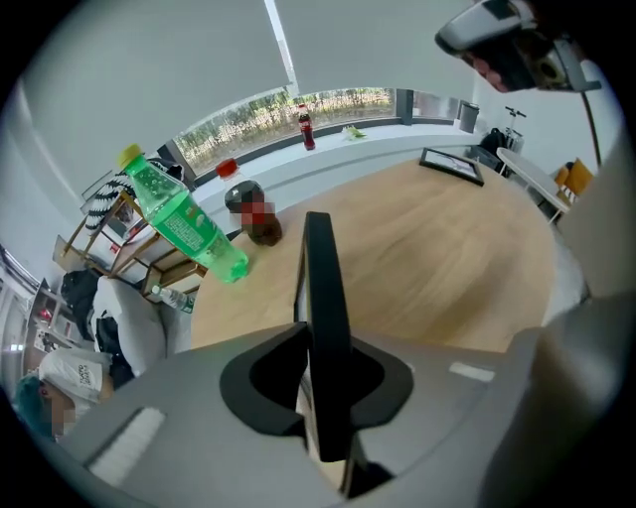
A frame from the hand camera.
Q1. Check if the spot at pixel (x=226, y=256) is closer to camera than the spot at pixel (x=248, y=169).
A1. yes

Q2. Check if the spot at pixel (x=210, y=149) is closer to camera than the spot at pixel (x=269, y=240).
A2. no

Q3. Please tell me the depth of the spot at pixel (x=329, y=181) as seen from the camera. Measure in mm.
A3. 868

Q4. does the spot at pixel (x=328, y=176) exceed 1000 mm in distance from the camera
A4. no

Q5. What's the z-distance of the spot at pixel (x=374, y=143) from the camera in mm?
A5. 724

